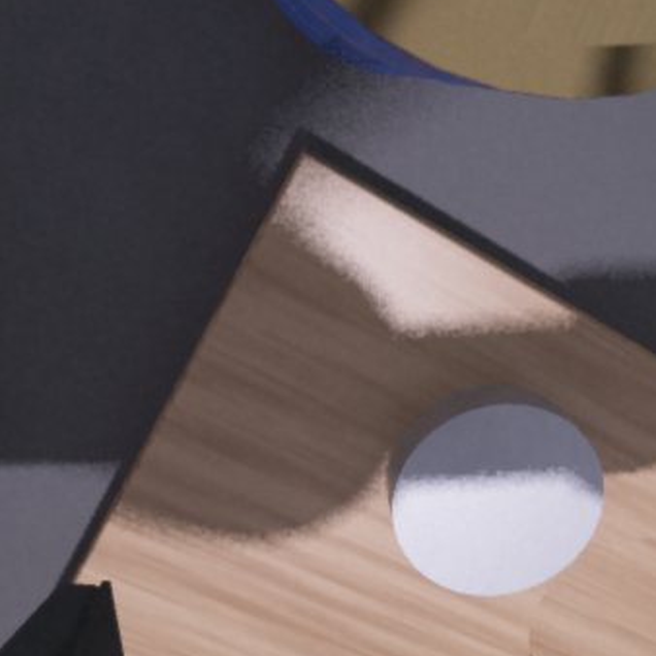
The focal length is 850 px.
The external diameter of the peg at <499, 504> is 4.8 centimetres.
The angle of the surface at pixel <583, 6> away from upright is 90 deg.
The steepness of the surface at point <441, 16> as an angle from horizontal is 45 deg.
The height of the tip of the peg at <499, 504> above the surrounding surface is 1.1 centimetres.
